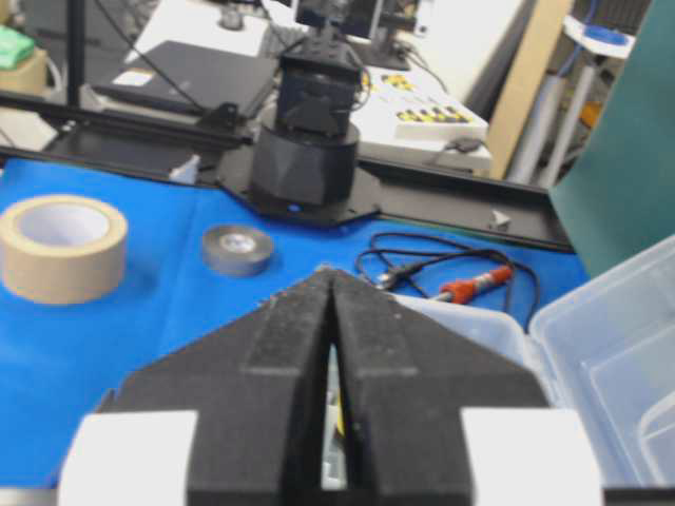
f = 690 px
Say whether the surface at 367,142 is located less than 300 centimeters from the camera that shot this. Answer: yes
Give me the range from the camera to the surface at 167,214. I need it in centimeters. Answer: 74.3
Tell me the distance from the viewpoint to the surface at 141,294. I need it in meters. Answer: 0.614
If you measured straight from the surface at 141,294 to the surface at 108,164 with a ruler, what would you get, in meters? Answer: 0.276
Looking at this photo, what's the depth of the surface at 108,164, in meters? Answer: 0.825
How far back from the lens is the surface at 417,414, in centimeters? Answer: 8.5
